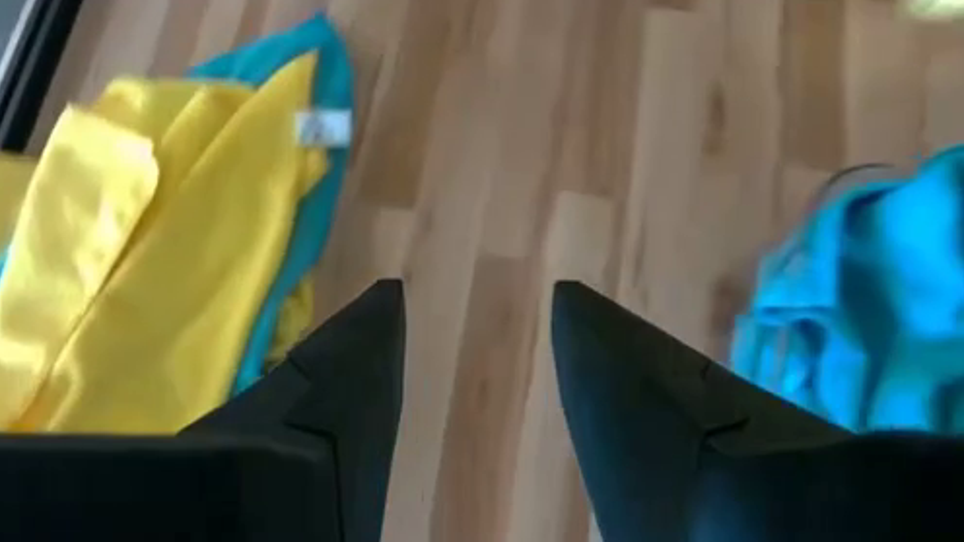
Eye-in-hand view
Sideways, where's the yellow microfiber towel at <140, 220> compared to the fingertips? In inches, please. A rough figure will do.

For the yellow microfiber towel at <140, 220>: 7 in to the left.

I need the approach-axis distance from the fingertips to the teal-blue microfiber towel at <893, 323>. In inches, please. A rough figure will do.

That'd be 6 in.

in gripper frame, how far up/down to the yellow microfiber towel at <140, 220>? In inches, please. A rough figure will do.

The TCP, moving up or down in the tool frame to center on the yellow microfiber towel at <140, 220>, needs to go 3 in down.

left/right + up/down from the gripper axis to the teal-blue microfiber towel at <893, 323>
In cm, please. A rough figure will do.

The sideways and vertical offset from the gripper's axis to the teal-blue microfiber towel at <893, 323> is 20 cm to the right and 9 cm down.

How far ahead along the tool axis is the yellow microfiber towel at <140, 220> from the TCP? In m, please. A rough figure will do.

The yellow microfiber towel at <140, 220>: 0.23 m.

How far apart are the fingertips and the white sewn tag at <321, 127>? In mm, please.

It's 294 mm.

